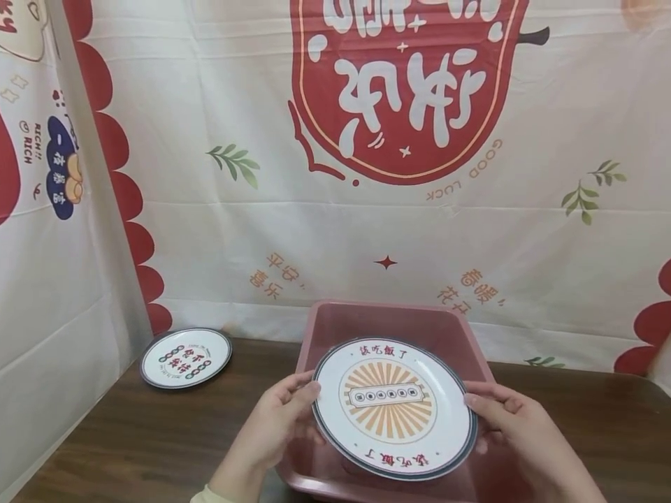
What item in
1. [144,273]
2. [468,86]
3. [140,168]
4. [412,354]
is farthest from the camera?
[144,273]

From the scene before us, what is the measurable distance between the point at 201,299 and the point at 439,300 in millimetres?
498

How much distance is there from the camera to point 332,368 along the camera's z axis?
415 millimetres

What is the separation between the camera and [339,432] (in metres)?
0.347

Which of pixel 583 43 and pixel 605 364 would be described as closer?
pixel 583 43

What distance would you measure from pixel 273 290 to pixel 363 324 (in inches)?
7.95

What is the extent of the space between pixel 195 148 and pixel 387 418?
0.527 meters

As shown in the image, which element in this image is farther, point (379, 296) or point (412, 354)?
point (379, 296)

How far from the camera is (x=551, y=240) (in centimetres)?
60.3

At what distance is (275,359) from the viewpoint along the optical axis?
2.276 feet

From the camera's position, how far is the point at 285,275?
672mm

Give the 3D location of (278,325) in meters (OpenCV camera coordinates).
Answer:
(-0.129, 0.186, 0.740)

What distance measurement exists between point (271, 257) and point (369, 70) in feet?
1.268

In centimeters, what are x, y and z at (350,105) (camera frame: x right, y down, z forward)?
(2.2, -24.6, 51.0)

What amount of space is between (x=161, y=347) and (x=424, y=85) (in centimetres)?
72.9

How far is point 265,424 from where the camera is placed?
13.25 inches

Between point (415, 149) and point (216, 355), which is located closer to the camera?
point (415, 149)

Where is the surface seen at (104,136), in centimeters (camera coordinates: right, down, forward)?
(-39.3, -21.8, 52.9)

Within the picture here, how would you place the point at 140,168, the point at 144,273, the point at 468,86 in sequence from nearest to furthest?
the point at 468,86 → the point at 140,168 → the point at 144,273

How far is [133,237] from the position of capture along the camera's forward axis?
62.1 cm

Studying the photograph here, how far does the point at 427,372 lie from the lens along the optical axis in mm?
426

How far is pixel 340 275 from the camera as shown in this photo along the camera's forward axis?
2.201ft

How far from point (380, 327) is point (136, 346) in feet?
1.721
